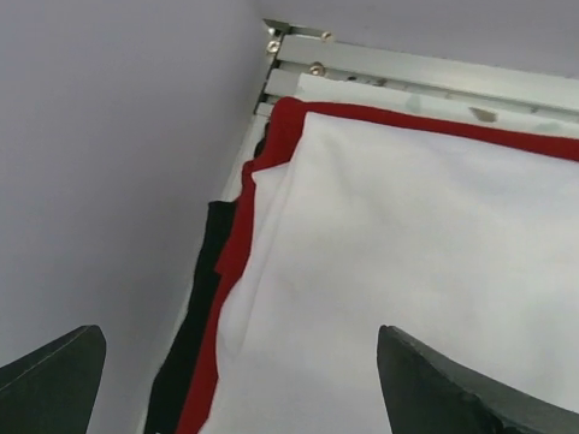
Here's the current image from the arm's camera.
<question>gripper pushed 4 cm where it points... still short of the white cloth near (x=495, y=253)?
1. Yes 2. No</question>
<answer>1</answer>
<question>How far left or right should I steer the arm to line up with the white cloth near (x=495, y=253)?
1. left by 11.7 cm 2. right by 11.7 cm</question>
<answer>2</answer>
